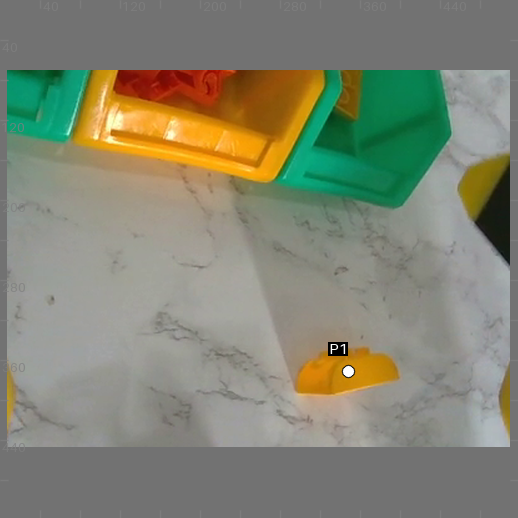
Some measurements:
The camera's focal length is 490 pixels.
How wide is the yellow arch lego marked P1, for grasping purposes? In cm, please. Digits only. 3
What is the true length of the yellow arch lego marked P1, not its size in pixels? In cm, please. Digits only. 7
